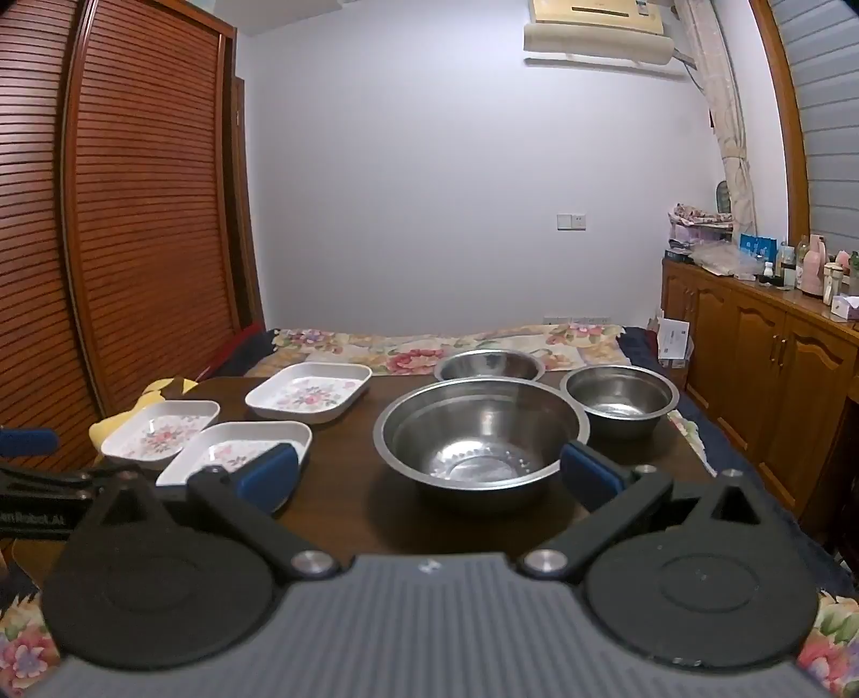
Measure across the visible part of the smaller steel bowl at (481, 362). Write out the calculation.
Physical size ≈ 13.3 cm
Edge pixels: (436, 364), (543, 365)
Size in pixels = √((543 - 436)² + (365 - 364)²) = 107 px
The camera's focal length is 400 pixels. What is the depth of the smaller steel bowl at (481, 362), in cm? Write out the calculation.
Depth = focal length × physical size / size in pixels = 400 × 13.3 / 107 = 49.7 cm
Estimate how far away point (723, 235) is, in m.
1.655
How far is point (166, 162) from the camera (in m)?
0.944
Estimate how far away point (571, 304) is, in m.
2.235
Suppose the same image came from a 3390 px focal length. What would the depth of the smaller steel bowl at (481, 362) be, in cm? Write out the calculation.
Depth = focal length × physical size / size in pixels = 3390 × 13.3 / 107 = 421.4 cm
